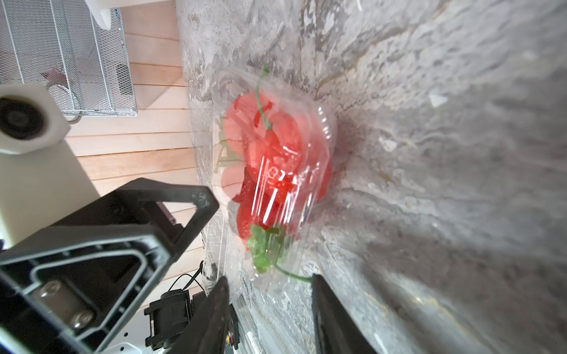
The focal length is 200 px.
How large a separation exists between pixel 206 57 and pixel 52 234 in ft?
0.955

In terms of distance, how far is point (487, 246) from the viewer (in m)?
0.055

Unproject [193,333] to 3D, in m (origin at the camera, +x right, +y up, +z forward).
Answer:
(-0.024, -0.046, 0.061)

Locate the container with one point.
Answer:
(325,129)

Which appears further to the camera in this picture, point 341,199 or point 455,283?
point 341,199

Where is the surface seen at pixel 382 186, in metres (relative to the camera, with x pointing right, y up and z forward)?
(0.045, -0.005, 0.081)

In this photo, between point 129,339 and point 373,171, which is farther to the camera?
point 129,339

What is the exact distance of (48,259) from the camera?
0.090 m

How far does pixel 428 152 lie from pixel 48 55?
732 millimetres

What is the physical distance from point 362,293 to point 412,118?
0.078 metres

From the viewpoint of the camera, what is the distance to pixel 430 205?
0.066m

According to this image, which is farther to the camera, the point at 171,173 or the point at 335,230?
the point at 171,173

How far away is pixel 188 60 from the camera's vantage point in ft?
1.508

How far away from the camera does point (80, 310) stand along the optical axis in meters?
0.096

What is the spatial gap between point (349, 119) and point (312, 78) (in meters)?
0.033

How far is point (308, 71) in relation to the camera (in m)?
0.110

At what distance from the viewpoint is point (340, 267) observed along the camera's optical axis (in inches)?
4.28

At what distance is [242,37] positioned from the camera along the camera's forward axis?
18.0 cm
